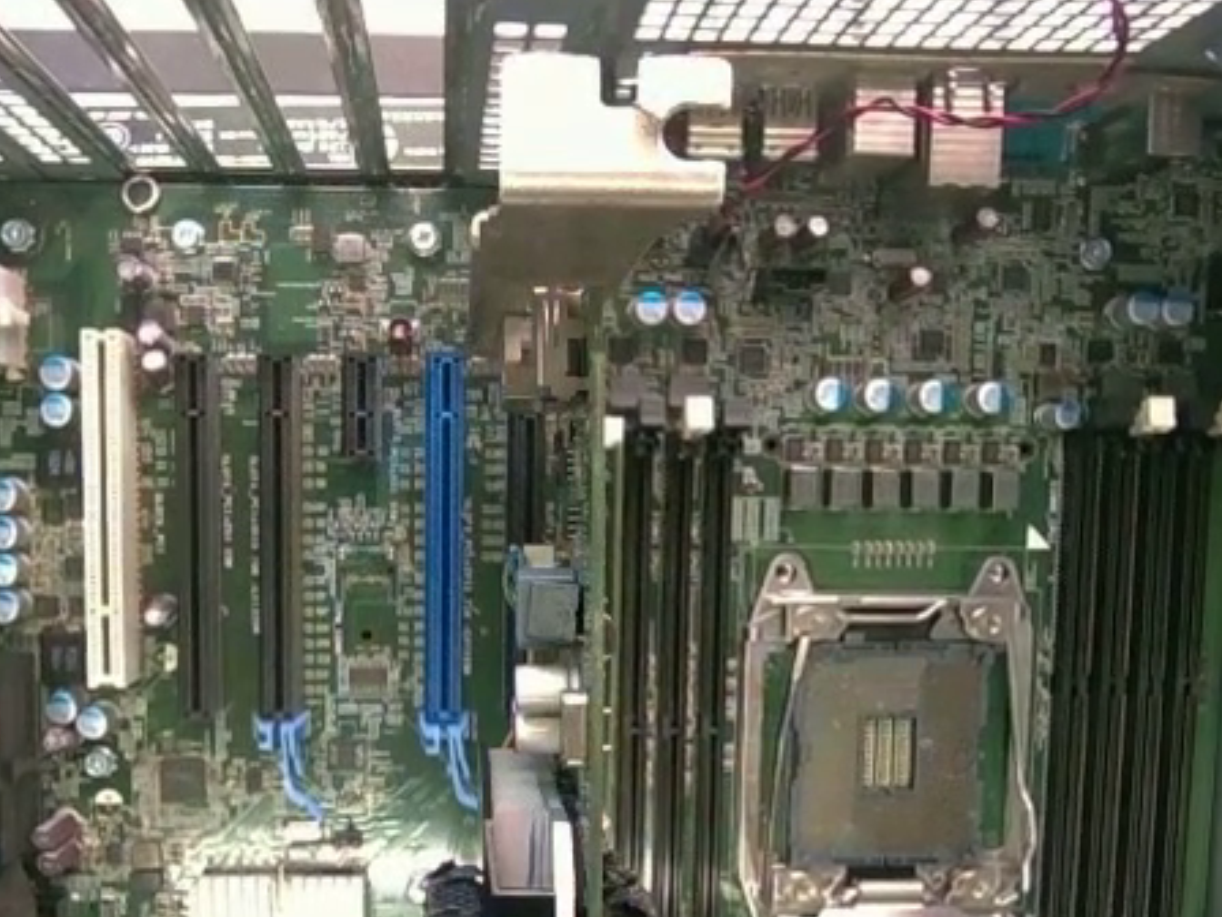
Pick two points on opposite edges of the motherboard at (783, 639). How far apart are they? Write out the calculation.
Actual size ≈ 30.5 cm
Opposite edges: (42, 677), (1219, 617)
Size in pixels = √((1219 − 42)² + (677 − 617)²) = 1179 px
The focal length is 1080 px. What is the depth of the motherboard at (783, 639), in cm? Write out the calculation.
Distance = focal length × actual size ÷ size in pixels = 1080 × 30.5 ÷ 1179 = 27.9 cm
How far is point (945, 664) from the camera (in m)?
0.28
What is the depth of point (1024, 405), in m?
0.27
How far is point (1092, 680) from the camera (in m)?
0.28
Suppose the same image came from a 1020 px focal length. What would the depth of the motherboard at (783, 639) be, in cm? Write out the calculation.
Distance = focal length × actual size ÷ size in pixels = 1020 × 30.5 ÷ 1179 = 26.4 cm
